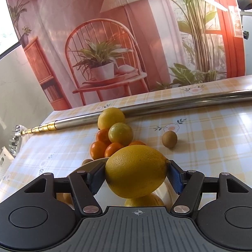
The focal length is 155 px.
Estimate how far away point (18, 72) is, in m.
0.926
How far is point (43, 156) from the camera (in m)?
0.360
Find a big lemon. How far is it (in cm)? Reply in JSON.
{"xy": [136, 170], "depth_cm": 11.1}
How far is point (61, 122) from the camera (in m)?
0.431
